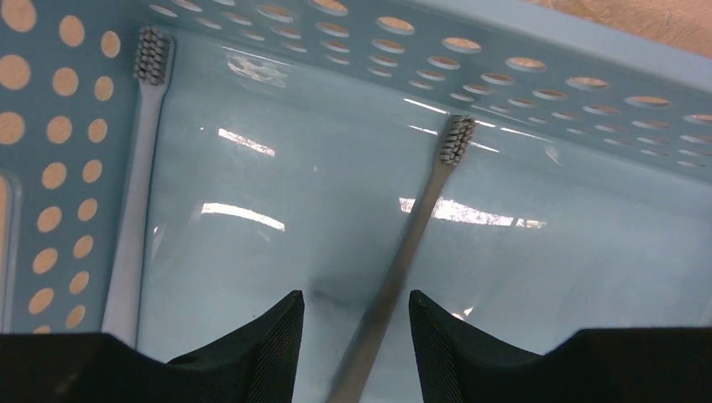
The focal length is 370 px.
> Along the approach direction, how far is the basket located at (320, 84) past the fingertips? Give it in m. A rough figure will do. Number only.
0.06
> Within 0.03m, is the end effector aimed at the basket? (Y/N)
N.
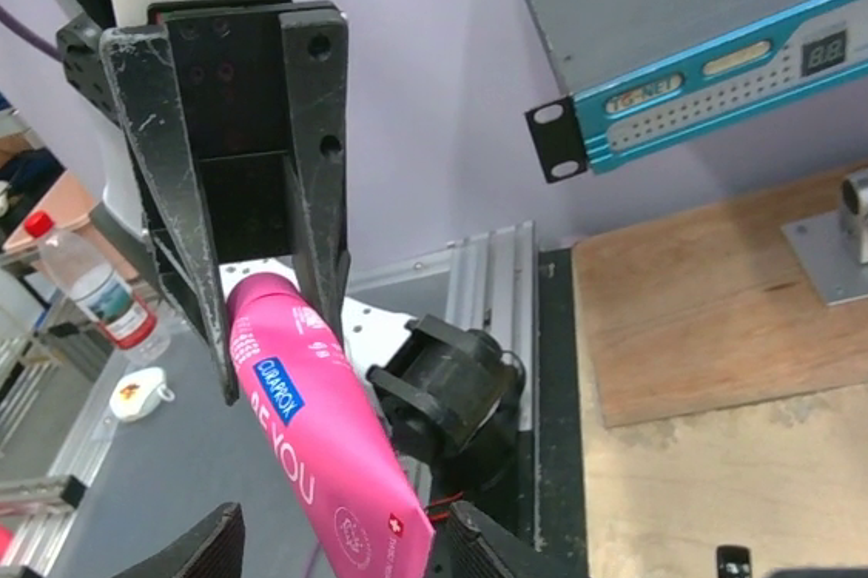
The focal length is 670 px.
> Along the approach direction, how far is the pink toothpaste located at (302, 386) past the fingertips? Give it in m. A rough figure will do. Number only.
0.04
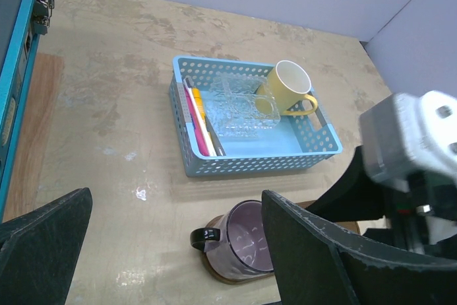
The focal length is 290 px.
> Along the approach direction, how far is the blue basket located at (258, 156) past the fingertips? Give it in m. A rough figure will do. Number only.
0.21
